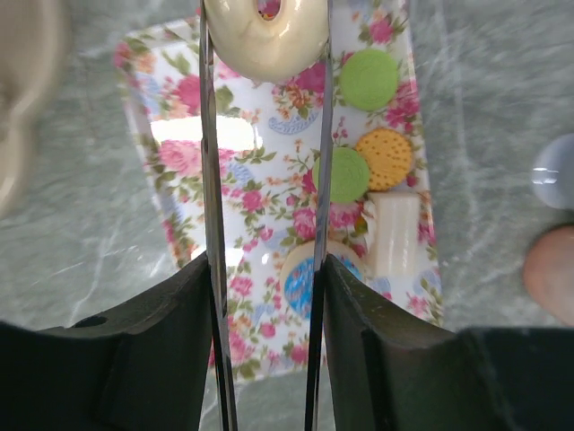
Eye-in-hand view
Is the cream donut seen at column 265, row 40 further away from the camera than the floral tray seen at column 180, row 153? nope
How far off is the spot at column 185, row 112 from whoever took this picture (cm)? 27.1 cm
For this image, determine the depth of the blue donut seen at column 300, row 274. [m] 0.273 m
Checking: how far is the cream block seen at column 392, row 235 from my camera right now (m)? 0.274 m
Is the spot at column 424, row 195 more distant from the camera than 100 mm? yep
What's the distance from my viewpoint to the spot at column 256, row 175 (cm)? 28.5 cm
